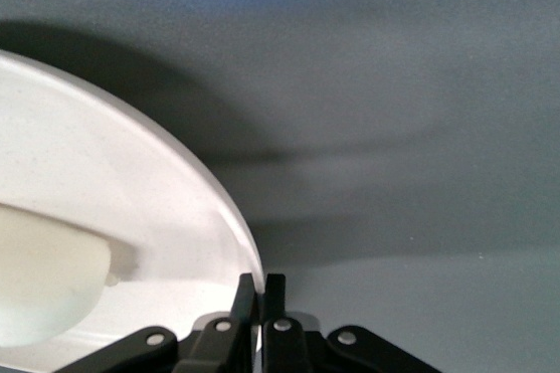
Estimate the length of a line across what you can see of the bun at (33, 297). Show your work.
Physical size ≈ 5.3 cm
Edge pixels: (33, 212), (33, 343)
Size in pixels = 343 − 212 = 131 px
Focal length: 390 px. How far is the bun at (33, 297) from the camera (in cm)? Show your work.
Distance from the camera = focal length × physical size / size in pixels = 390 × 5.3 / 131 = 15.8 cm
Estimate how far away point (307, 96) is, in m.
0.128
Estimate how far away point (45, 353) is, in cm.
20.2
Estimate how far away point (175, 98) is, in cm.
12.9
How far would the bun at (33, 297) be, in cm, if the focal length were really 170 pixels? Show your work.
Distance from the camera = focal length × physical size / size in pixels = 170 × 5.3 / 131 = 6.9 cm
